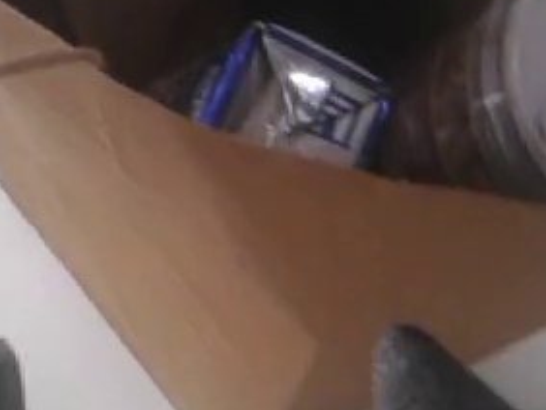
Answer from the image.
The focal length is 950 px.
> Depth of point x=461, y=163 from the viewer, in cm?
21.7 centimeters.
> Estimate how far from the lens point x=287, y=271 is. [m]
0.225 meters.
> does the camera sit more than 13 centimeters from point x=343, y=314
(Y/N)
Y.
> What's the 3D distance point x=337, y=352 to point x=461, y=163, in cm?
7.1 centimeters.
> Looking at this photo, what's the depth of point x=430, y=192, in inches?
7.4 inches.
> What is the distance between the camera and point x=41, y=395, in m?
0.443 meters.
